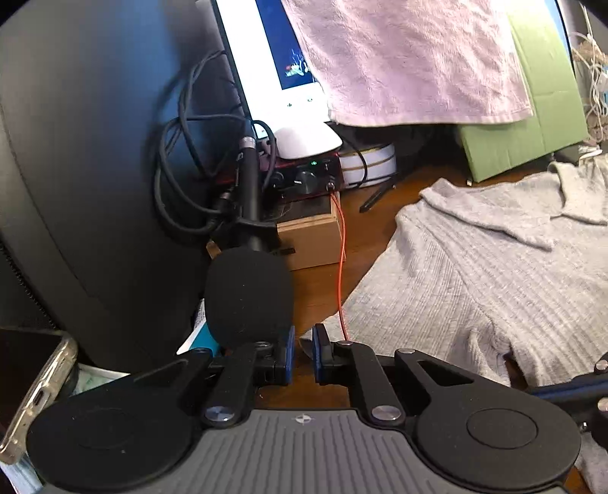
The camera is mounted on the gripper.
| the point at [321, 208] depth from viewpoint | 0.263 meters |
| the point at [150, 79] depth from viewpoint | 0.190 meters |
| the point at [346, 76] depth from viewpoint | 0.291 meters |
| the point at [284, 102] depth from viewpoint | 0.321 meters |
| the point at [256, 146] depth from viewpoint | 0.278 meters |
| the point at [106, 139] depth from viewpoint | 0.148 meters |
